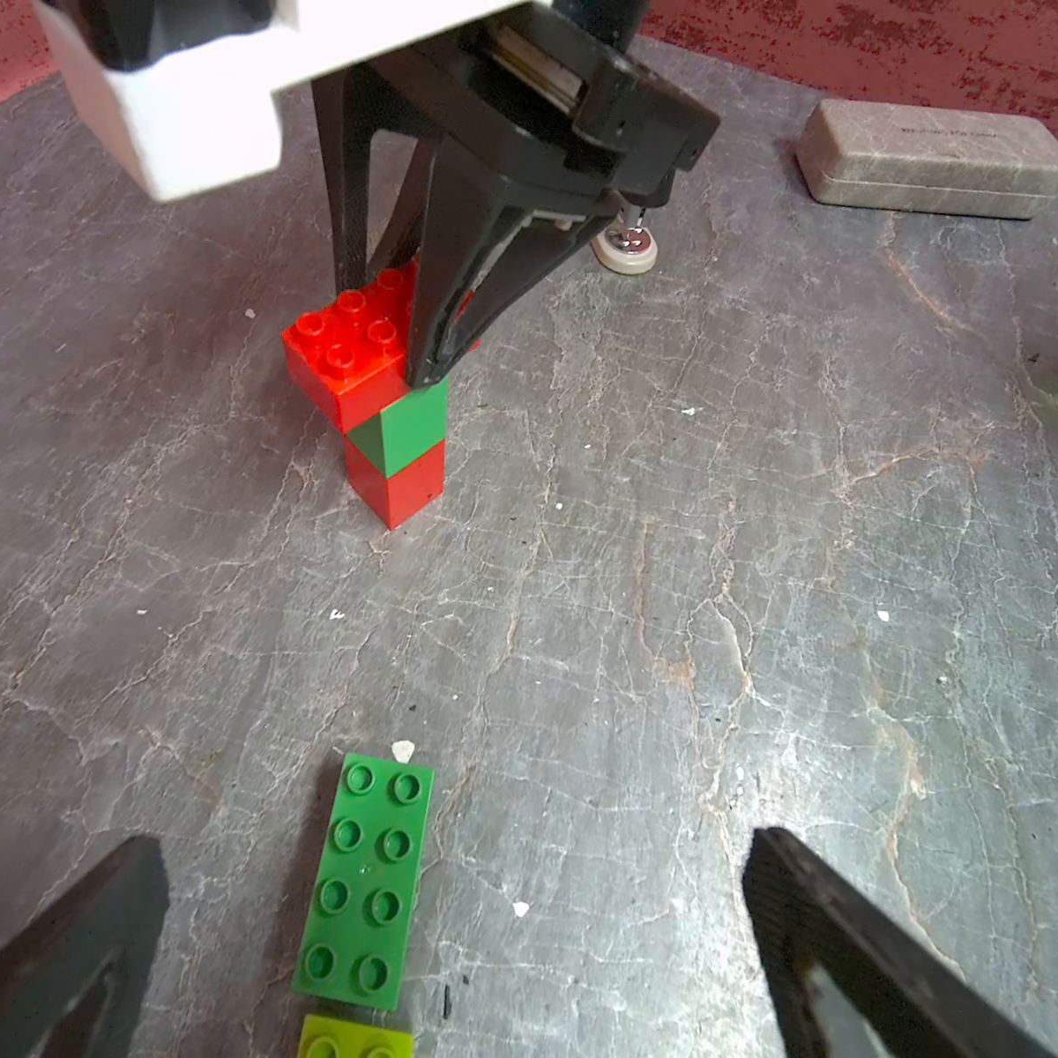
### Which one is more distant from the lens: the spoon build at [399, 457] or the dark green oblong lego brick at [363, 879]?
I think the spoon build.

### Quick check: width of the dark green oblong lego brick at [363, 879]?
roughly 3.2cm

### How far is the dark green oblong lego brick at [363, 879] away from the spoon build at [399, 457]?
I'd say 13.9cm.

